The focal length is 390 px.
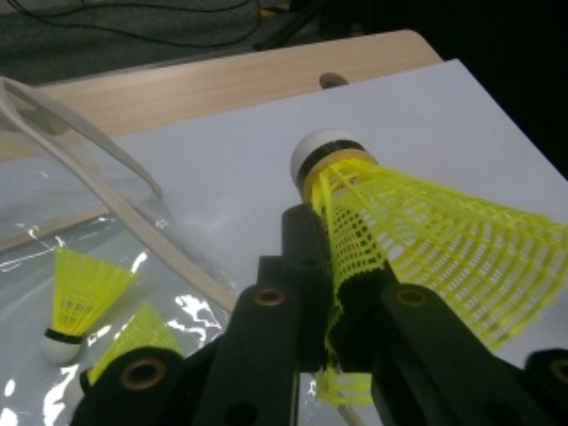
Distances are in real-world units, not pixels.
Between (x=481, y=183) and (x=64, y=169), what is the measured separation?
0.503 m

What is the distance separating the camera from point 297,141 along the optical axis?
0.460 meters

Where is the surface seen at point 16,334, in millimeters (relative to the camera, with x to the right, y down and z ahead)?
(-203, 92, 288)

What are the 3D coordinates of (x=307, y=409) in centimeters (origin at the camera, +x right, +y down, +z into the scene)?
(2.0, 16.4, 32.1)

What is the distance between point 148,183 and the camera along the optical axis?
33.9 cm

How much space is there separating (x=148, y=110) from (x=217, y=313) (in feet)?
0.823

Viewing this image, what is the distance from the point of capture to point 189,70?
491 millimetres

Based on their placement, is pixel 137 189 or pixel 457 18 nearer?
pixel 137 189

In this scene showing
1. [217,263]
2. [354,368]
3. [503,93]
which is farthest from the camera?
[503,93]

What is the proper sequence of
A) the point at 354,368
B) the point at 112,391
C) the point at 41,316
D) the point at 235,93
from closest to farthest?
the point at 112,391 → the point at 354,368 → the point at 41,316 → the point at 235,93

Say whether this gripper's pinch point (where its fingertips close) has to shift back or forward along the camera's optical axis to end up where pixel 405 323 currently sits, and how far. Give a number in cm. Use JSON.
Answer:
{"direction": "back", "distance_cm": 4.9}

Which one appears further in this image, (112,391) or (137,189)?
(137,189)

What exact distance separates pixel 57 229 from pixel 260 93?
29.9 centimetres

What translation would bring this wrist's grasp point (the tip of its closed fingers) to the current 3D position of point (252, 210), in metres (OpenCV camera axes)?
(-0.041, -0.010, 0.285)

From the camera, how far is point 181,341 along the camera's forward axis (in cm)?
31.8

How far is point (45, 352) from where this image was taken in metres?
0.273

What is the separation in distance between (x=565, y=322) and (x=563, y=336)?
0.064ft

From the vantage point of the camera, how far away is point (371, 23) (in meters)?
1.539

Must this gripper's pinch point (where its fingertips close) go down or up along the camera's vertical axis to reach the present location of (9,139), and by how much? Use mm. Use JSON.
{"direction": "up", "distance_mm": 78}

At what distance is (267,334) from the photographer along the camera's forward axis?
62mm

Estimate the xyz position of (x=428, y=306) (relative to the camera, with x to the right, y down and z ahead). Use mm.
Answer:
(26, 17, 69)

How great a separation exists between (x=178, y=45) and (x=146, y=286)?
133.7cm

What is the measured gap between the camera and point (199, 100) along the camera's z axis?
1.549 feet

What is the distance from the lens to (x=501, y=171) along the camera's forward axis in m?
0.546

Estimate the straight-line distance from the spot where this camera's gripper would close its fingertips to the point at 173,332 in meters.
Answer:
0.248

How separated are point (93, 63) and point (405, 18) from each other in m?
1.111

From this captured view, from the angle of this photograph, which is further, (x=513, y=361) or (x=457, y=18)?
(x=457, y=18)
